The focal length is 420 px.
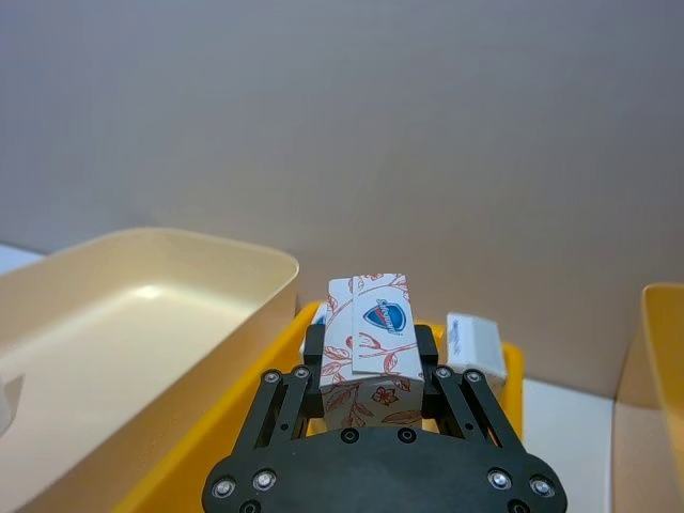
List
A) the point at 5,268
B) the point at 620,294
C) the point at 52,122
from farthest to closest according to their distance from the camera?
the point at 5,268
the point at 52,122
the point at 620,294

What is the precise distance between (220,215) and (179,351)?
155mm

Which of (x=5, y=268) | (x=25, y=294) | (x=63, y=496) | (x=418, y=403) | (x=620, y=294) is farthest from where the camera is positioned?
(x=5, y=268)

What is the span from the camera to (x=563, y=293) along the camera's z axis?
14.27 inches

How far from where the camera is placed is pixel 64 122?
0.52 metres

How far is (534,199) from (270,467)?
310 millimetres

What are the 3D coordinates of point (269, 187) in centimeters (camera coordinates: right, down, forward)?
(-7.7, -7.2, 43.7)

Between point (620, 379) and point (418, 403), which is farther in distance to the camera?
point (620, 379)

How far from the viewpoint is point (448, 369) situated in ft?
0.50

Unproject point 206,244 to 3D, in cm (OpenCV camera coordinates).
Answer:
(-15.9, -1.4, 48.6)

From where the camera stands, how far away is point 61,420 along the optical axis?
331 mm

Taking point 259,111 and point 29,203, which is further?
point 29,203

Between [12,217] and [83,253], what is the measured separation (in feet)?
0.97

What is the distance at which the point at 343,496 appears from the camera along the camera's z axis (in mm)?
102

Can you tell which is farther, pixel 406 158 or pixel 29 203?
pixel 29 203

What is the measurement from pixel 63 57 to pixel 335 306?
0.51 meters

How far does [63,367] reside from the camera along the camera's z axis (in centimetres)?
38.9

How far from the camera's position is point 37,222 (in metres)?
0.62

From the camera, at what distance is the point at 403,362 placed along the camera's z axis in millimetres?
145

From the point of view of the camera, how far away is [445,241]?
15.20 inches

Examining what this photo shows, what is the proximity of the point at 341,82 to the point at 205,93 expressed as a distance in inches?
5.86

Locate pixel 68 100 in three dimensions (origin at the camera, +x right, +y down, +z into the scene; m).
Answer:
(-0.330, -0.187, 0.499)

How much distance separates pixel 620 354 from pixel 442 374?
0.986 ft
